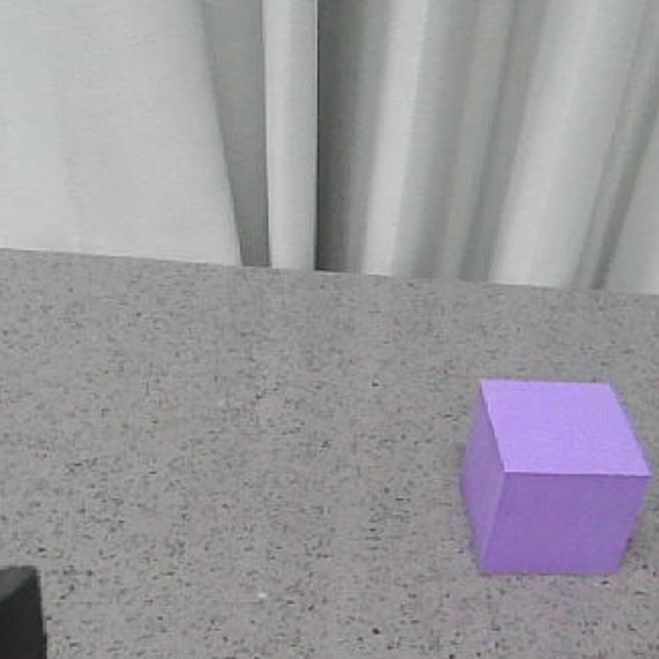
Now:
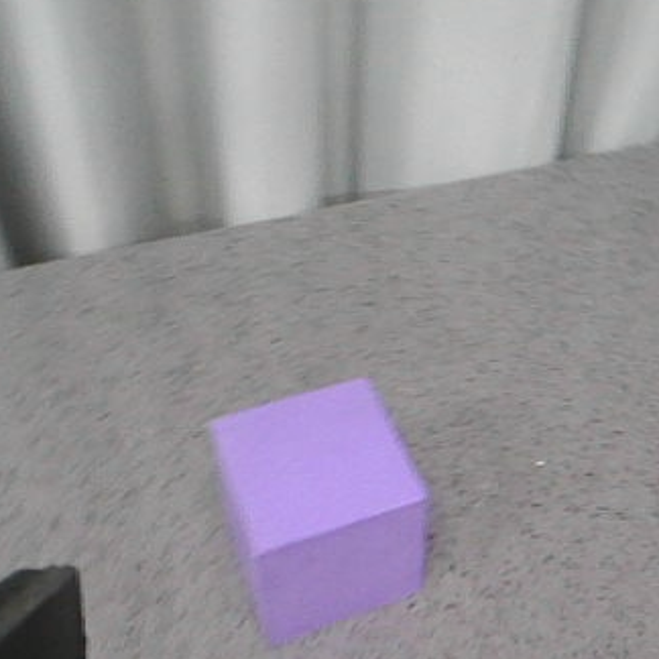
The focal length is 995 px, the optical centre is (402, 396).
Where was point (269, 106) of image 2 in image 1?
[561, 191]
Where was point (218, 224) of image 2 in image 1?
[485, 281]
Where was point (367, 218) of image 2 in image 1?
[611, 304]
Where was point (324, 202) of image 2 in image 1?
[574, 288]
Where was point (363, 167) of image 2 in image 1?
[611, 271]
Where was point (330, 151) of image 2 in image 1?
[594, 247]
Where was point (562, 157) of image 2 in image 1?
out of view
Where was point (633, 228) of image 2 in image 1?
out of view
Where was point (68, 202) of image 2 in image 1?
[378, 231]
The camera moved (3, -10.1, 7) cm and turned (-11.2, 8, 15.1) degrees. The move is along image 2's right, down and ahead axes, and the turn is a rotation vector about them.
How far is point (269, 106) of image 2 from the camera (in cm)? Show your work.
Same point in image 1: (561, 191)
Lens distortion: small
With the camera's turn undone = (561, 191) rotated by (11.2, -8, -15.1) degrees = (339, -37)
Shift in y = -37 - 106 = -143 px
Pixels from centre = -37 - 396 = -433 px
Depth = (focal length * move down - pixels from centre * move ahead) / shift = (995 * (-10.1) - (-433) * 7) / (-143) = (-10049.5 - (-3031)) / (-143) = -7018.5 / (-143) = 49.1 cm
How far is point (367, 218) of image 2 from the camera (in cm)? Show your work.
Same point in image 1: (611, 304)
Lens distortion: small
With the camera's turn undone = (611, 304) rotated by (11.2, -8, -15.1) degrees = (418, 72)
Shift in y = 72 - 218 = -146 px
Pixels from centre = 72 - 396 = -324 px
Depth = (focal length * move down - pixels from centre * move ahead) / shift = (995 * (-10.1) - (-324) * 7) / (-146) = (-10049.5 - (-2268)) / (-146) = -7781.5 / (-146) = 53.3 cm
